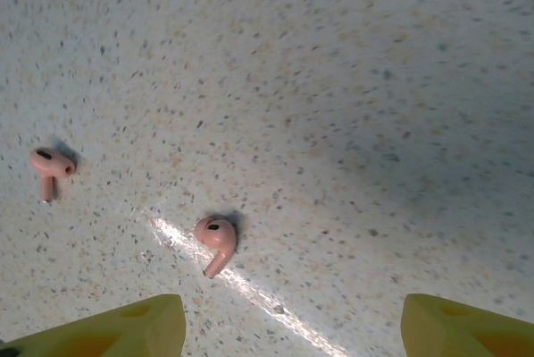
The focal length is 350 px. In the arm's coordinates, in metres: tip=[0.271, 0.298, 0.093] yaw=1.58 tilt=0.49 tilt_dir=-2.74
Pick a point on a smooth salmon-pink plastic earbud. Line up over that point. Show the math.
Smooth salmon-pink plastic earbud: at (217, 233)
Spot straight below the gripper: (324, 249)
Error right in the picture ≈ -0.050 m
Error up in the picture ≈ 0.009 m
Picture right, in the arm's axes = (cos(yaw), sin(yaw)) = (cos(1.58), sin(1.58)) = (-0.009, 1.000)
Picture up, in the arm's axes = (-sin(yaw), cos(yaw)) = (-1.000, -0.009)
Move = error right · picture right + error up · picture up = -0.050 · (-0.009, 1.000) + 0.009 · (-1.000, -0.009) = (-0.009, -0.050) m
New position = tip + move = (0.271, 0.298) + (-0.009, -0.050) = (0.262, 0.248) m
Distance to move = √((-0.009)² + (-0.050)²) = 0.051 m
Already lined up (within 0.02 m)? 0.051 ≥ 0.02, so no
